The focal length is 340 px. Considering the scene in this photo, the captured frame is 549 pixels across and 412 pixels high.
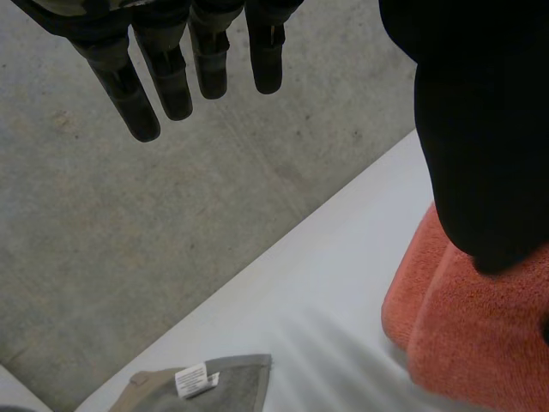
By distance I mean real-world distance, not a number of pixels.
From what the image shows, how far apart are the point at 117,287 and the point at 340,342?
456mm

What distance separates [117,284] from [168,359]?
0.578ft

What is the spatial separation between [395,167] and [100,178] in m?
0.536

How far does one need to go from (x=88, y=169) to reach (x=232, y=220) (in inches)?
10.68

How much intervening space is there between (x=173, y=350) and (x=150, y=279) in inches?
5.72

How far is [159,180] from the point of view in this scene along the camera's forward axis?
2.038 ft

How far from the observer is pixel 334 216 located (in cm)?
61.2

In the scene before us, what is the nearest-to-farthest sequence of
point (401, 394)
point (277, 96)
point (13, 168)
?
1. point (401, 394)
2. point (13, 168)
3. point (277, 96)

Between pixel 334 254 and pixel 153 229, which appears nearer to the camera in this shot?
pixel 334 254

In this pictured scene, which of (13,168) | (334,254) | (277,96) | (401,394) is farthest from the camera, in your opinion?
(277,96)

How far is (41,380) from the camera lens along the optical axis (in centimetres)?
57.9

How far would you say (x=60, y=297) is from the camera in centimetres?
58.1

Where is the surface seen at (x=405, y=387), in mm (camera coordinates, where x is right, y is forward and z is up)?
(92, 238, -127)

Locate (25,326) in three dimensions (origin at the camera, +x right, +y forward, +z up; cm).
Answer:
(-42.5, 56.7, -20.0)

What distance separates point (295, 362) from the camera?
32.9 centimetres

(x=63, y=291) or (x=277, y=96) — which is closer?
(x=63, y=291)

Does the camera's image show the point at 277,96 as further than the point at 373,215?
Yes

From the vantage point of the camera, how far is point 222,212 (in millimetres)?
660

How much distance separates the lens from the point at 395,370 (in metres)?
0.254

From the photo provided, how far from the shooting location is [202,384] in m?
0.327

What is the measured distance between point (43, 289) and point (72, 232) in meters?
0.109

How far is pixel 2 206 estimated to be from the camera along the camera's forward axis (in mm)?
548

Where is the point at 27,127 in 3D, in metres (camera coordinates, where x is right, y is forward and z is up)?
(-0.410, 0.552, 0.135)
